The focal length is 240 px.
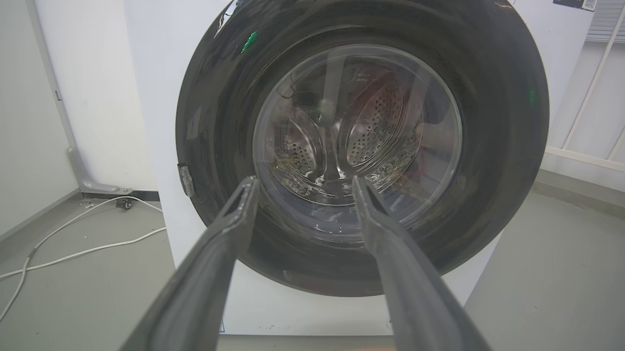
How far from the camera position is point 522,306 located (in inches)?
26.97

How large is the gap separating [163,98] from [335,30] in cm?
24.6

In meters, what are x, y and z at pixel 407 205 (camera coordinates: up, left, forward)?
(-0.070, -0.172, 0.430)

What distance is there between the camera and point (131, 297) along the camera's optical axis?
0.687 m

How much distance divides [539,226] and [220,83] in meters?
1.392

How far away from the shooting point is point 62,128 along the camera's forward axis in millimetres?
915

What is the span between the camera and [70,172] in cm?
99.2

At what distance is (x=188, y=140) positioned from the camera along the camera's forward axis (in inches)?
12.91

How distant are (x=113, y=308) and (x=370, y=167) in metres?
0.818

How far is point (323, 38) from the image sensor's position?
28.4cm

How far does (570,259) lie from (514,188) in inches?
35.39

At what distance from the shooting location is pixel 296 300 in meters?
0.534

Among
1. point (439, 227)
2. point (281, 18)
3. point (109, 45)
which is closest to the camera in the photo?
point (281, 18)

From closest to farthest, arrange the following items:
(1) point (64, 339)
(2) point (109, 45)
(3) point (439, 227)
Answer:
(3) point (439, 227) < (1) point (64, 339) < (2) point (109, 45)

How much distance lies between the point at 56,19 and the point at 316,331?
1294 mm

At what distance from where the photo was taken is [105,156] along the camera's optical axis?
1.001 meters

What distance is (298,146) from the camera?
1.376ft

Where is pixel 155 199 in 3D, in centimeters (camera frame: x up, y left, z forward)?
(-14.9, 73.7, 110.7)

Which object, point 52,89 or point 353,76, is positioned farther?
point 52,89

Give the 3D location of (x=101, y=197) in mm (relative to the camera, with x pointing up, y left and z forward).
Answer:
(-145, 1005, 1104)

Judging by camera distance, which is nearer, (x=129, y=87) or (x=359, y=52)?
(x=359, y=52)

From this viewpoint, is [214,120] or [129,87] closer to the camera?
[214,120]

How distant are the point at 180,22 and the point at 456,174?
1.441ft
